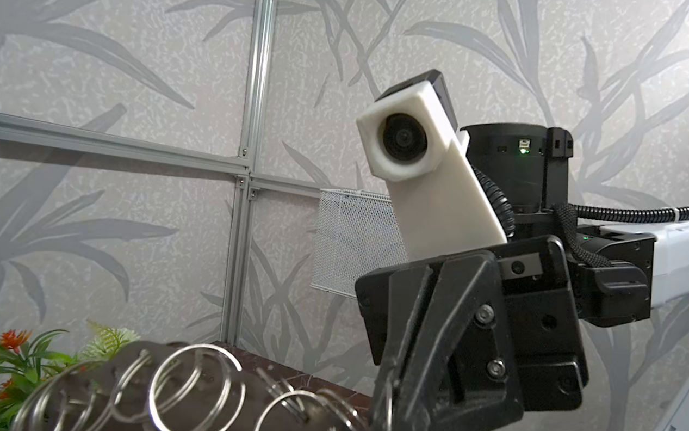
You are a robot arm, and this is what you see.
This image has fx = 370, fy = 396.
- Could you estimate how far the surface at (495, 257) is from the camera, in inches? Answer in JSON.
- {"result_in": 6.1}
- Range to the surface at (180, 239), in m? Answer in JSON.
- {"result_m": 0.792}
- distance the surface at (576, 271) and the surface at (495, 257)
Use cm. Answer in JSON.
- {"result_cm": 11.2}
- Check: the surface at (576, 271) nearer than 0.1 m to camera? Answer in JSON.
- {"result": false}
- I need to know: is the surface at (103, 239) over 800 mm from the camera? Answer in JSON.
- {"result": false}
